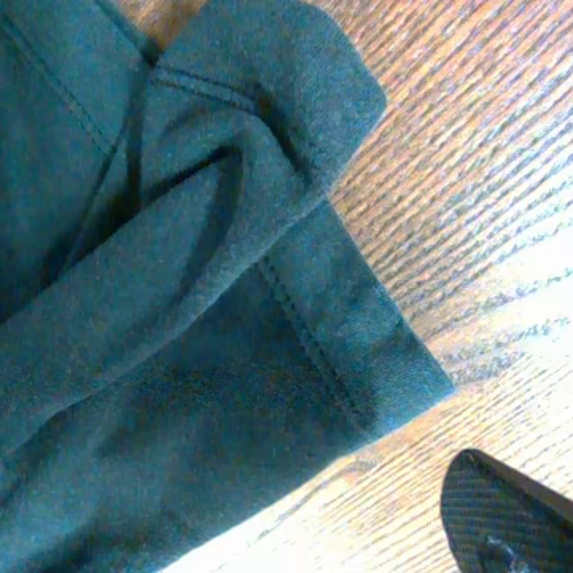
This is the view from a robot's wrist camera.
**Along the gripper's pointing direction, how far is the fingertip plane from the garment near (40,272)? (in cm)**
around 7.1 cm

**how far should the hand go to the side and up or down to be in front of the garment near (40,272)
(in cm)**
5.3 cm left and 1.0 cm up

